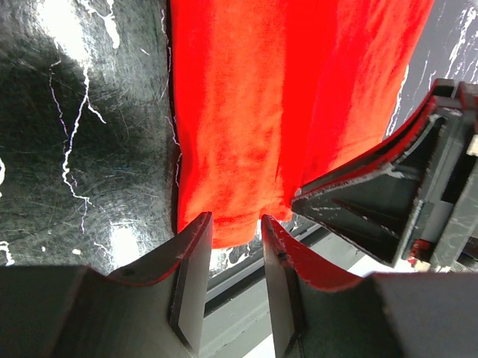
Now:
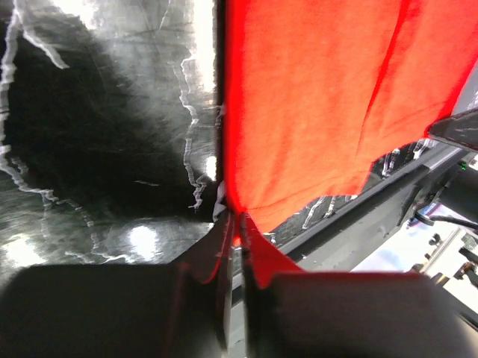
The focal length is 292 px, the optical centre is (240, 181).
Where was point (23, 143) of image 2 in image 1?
[78, 166]
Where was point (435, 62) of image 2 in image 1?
[364, 106]
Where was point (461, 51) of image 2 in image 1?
[386, 97]
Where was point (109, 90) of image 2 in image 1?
[129, 135]
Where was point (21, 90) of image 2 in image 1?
[82, 136]
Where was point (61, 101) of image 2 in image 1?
[102, 141]
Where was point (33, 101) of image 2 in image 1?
[87, 142]
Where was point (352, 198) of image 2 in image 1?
hidden
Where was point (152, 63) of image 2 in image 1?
[155, 118]
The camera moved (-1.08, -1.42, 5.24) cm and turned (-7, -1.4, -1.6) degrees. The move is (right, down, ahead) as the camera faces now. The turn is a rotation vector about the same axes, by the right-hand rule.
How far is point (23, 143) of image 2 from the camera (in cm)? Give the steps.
Match in image 1: (78, 166)
Lens distortion: small
With the camera's turn undone = (78, 166) rotated by (7, 1.4, 1.6) degrees = (86, 126)
Shift in x = 86 − 23 = 63 px
Pixels from centre = 86 − 240 = -154 px
Depth = (focal length × move right − pixels from centre × move ahead) ÷ shift = (292 × (-1.08) − (-154) × 5.24) ÷ 63 = (-315.36 − (-806.96)) ÷ 63 = 491.6 ÷ 63 = 7.8 cm
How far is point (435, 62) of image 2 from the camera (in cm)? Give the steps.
Match in image 1: (364, 106)
Lens distortion: small
With the camera's turn undone = (364, 106) rotated by (7, 1.4, 1.6) degrees = (380, 69)
Shift in x = 380 − 435 = -55 px
Pixels from centre = 380 − 240 = 140 px
Depth = (focal length × move right − pixels from centre × move ahead) ÷ shift = (292 × (-1.08) − 140 × 5.24) ÷ (-55) = (-315.36 − 733.6) ÷ (-55) = -1048.96 ÷ (-55) = 19.1 cm
